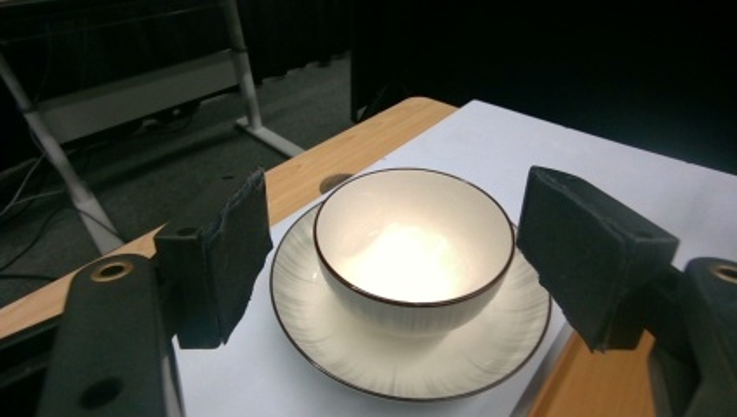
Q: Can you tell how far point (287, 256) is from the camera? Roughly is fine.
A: 0.27m from the camera.
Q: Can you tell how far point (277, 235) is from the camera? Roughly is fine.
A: 0.32m from the camera.
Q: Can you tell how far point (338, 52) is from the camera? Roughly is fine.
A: 2.54m from the camera.
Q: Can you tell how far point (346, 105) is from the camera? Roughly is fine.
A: 2.09m from the camera.
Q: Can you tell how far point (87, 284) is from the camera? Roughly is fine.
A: 0.06m from the camera.
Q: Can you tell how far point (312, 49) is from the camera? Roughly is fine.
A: 2.39m from the camera.
